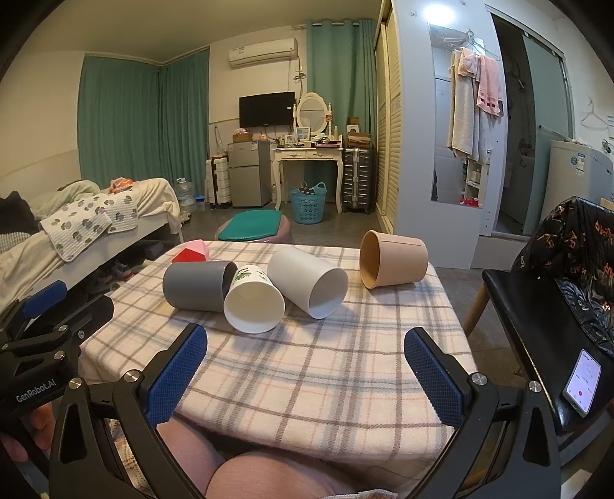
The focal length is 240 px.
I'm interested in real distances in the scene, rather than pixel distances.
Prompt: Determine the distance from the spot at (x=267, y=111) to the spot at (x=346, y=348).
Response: About 3026 millimetres.

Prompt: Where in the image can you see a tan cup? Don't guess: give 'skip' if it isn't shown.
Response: (x=394, y=260)

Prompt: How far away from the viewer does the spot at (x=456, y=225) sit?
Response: About 1282 millimetres.

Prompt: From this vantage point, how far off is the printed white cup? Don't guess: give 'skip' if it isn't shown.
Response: About 267 millimetres.

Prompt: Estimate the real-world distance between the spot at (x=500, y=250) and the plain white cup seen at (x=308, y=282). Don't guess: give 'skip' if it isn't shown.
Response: About 1727 millimetres.

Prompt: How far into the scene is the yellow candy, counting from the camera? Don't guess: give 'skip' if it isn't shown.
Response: skip

